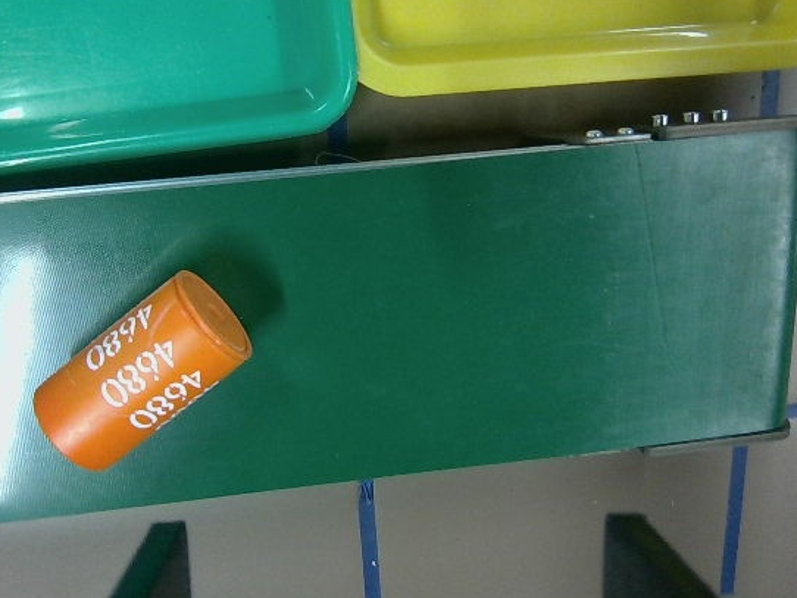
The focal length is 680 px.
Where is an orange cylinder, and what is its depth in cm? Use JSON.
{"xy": [153, 363], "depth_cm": 26.5}
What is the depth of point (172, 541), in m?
0.134
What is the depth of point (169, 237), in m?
0.291
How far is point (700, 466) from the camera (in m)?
0.428
